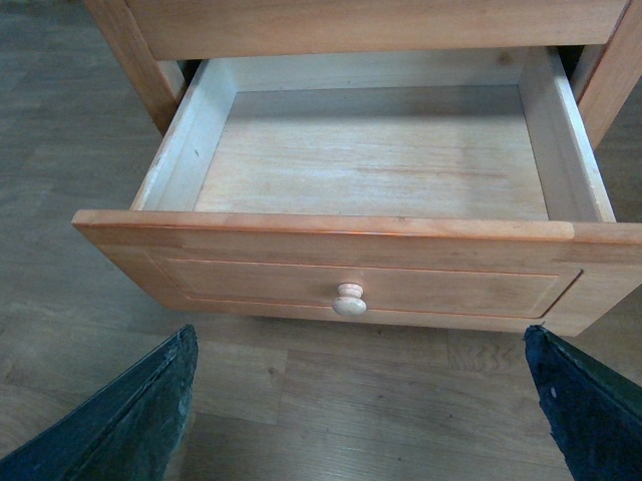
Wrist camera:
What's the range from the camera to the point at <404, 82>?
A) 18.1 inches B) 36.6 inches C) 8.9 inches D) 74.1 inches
A) 18.1 inches
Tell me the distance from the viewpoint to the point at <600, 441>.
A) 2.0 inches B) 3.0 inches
B) 3.0 inches
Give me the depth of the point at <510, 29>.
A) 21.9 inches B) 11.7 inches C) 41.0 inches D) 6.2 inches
B) 11.7 inches
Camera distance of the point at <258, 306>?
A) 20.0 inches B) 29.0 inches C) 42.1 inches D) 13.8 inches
D) 13.8 inches
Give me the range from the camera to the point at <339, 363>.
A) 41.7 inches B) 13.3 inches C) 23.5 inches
C) 23.5 inches
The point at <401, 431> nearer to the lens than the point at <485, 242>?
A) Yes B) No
B) No
